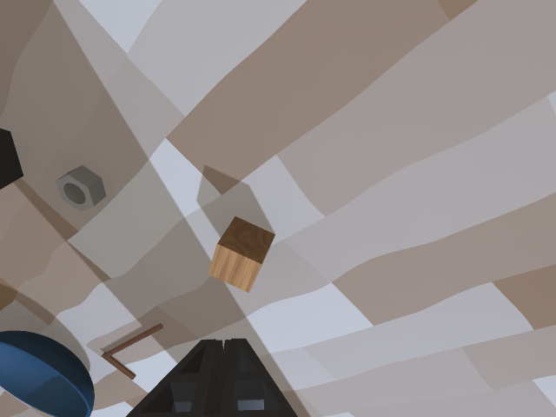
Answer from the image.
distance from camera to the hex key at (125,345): 27.2 centimeters
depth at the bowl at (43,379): 34.2 centimeters
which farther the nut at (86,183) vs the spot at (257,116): the nut at (86,183)
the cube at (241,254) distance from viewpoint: 16.0 centimeters
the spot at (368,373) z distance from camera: 21.6 centimeters
